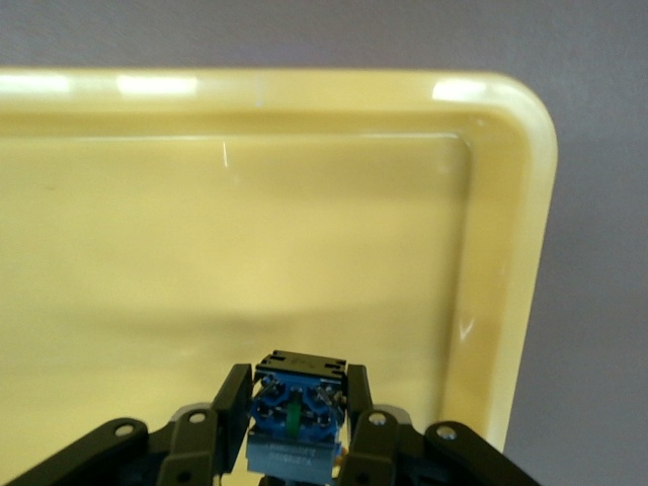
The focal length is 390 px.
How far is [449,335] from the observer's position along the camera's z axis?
0.219m

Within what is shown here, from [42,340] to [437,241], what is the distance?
20.2 centimetres

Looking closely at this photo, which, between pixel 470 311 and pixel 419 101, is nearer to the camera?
pixel 419 101

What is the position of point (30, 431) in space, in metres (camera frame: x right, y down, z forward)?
(-0.155, 0.099, 0.204)

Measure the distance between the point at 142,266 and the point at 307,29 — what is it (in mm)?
130

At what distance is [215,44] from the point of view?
160 millimetres

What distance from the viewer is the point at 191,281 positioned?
0.191 metres

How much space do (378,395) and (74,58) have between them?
22.0 cm

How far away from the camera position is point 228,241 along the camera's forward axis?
18.7cm

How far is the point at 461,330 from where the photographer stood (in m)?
0.215

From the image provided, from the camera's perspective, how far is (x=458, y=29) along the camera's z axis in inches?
6.69

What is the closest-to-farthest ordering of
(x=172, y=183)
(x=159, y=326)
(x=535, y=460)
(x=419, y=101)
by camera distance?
(x=419, y=101), (x=172, y=183), (x=159, y=326), (x=535, y=460)

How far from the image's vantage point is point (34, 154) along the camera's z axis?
164 mm

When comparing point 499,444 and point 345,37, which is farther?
point 499,444

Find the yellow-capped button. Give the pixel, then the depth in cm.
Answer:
[297,411], 14.6 cm

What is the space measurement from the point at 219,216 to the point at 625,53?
0.670ft

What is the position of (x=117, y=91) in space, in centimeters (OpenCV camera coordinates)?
(-7.4, -5.5, 13.8)

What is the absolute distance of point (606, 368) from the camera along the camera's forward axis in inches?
9.47
